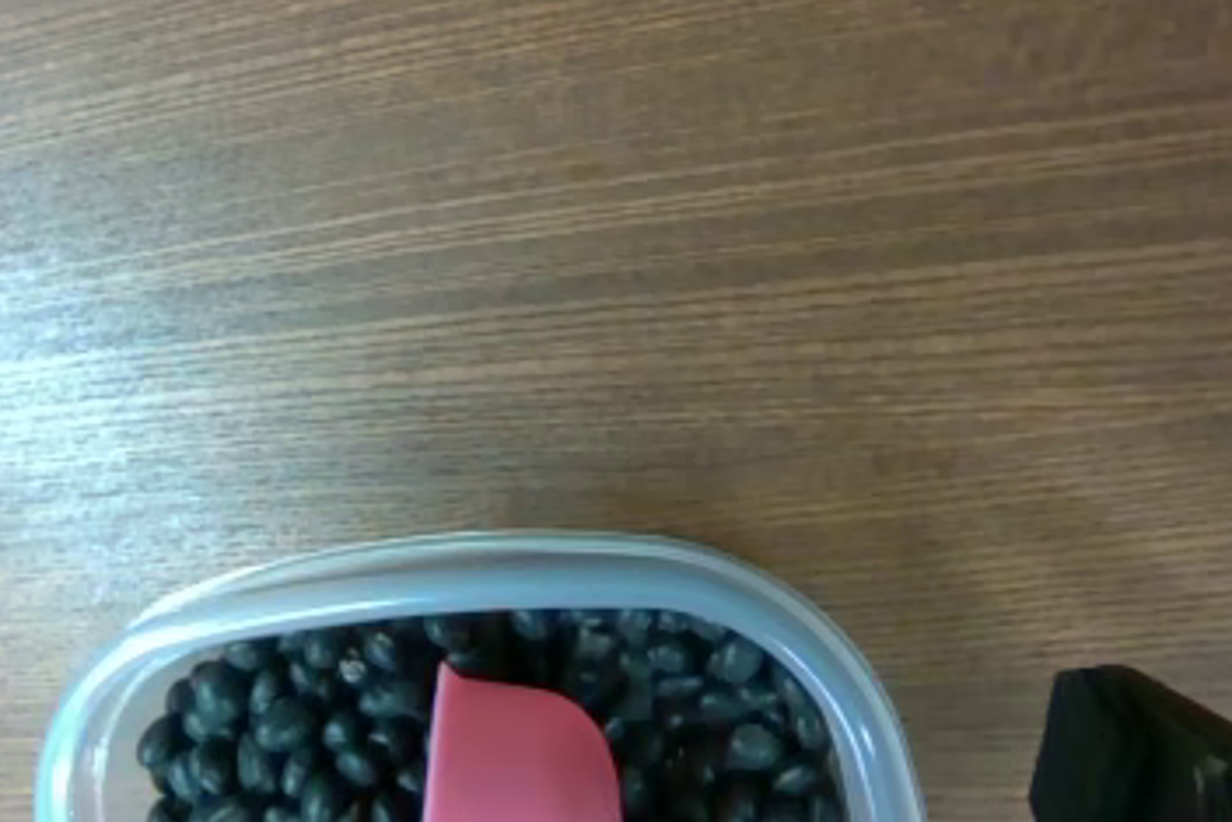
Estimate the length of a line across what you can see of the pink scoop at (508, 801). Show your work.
Physical span ≈ 3.3 cm
Endpoints: (428, 801), (617, 801)
Apparent span = 617 - 428 = 189 px
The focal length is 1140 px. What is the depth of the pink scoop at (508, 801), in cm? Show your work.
Depth = focal length * physical span / apparent span = 1140 * 3.3 / 189 = 19.9 cm
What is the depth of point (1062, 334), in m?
0.24
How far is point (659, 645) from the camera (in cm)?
21.3
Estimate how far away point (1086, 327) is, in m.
0.24
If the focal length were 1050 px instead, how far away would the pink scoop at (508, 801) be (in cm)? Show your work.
Depth = focal length * physical span / apparent span = 1050 * 3.3 / 189 = 18.3 cm
